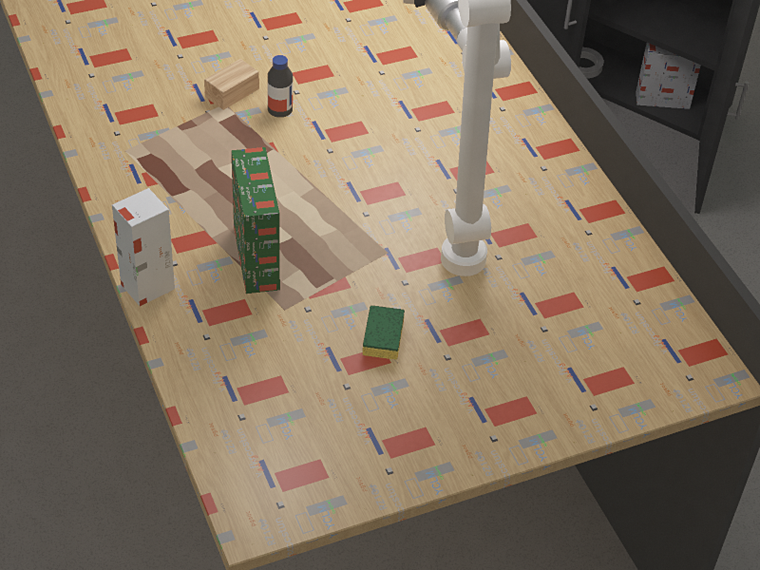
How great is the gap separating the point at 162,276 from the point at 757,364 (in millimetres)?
1046

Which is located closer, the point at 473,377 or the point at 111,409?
the point at 473,377

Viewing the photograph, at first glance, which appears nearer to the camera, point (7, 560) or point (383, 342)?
point (383, 342)

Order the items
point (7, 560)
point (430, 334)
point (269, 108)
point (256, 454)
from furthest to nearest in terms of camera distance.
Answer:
point (7, 560), point (269, 108), point (430, 334), point (256, 454)

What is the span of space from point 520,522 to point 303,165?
3.244 ft

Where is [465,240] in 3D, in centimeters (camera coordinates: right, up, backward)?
(15.4, 7.9, -274.7)

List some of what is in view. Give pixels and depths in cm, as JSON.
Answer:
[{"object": "bottle", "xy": [279, 87], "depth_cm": 302.3}]

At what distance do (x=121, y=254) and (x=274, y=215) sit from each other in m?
0.284

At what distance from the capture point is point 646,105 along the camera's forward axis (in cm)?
438.8

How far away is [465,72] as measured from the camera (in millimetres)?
2537

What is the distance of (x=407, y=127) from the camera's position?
307.6cm

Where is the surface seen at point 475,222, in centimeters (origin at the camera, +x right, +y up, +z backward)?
(17.0, 11.1, -273.1)

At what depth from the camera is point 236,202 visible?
8.991 feet

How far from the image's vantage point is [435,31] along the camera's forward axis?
10.799ft

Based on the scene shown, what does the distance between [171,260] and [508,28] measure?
3.247 ft

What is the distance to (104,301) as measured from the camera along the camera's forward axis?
3809 mm

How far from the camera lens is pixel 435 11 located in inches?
107.22

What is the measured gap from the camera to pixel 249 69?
3.102m
